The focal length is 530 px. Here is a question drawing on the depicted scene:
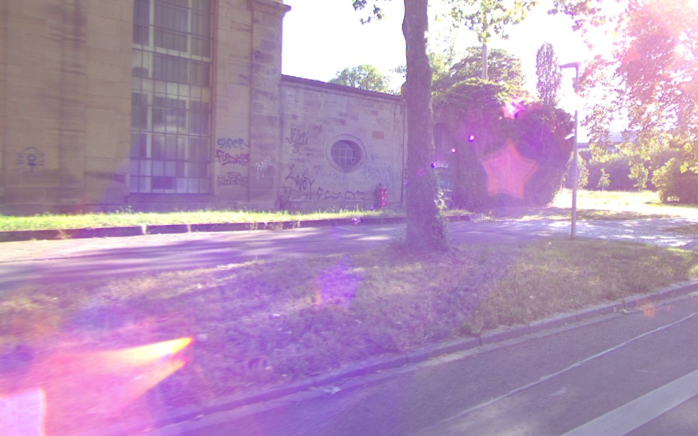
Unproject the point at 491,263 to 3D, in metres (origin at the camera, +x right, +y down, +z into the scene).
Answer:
(2.31, 0.71, 8.56)

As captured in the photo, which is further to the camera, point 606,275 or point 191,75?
point 191,75

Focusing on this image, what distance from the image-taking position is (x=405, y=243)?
933cm

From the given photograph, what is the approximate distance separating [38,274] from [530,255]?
7.70 metres

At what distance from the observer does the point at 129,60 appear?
15051 mm

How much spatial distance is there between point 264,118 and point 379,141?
535 cm

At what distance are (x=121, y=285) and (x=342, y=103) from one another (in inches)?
555

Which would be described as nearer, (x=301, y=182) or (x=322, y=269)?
(x=322, y=269)

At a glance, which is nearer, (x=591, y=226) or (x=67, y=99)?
(x=67, y=99)

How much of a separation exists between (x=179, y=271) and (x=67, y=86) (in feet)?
29.2

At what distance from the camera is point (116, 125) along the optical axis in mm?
15005

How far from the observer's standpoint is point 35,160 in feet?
44.8

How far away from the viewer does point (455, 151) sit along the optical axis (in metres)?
24.8

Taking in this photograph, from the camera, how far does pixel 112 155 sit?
15.0m

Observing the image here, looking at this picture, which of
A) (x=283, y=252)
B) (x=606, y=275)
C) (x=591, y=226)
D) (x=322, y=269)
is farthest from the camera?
(x=591, y=226)

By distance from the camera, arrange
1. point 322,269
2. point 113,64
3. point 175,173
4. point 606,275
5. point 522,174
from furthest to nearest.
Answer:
point 522,174 > point 175,173 > point 113,64 > point 606,275 > point 322,269

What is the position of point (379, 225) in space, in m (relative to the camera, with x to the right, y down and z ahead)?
(0.96, 0.20, 16.04)

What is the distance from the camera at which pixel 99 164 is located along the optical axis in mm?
14807

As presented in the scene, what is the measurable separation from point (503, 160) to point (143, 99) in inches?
662

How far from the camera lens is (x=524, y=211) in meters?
23.9

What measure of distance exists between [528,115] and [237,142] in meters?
15.4

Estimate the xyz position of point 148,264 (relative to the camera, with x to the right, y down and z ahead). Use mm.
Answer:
(-3218, 700, 8953)

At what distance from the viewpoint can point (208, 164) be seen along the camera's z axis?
17.2 m
